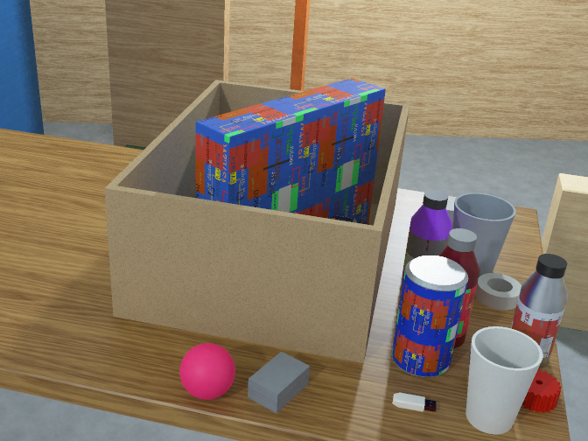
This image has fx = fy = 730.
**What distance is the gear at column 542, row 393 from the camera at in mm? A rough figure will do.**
Along the camera's viewing axis, the gear at column 542, row 393 is 762 mm out.

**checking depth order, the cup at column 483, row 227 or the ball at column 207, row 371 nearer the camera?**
Between the cup at column 483, row 227 and the ball at column 207, row 371, the one that comes first in depth is the ball.

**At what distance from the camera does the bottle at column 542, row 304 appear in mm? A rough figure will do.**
The bottle at column 542, row 304 sits 790 mm from the camera.

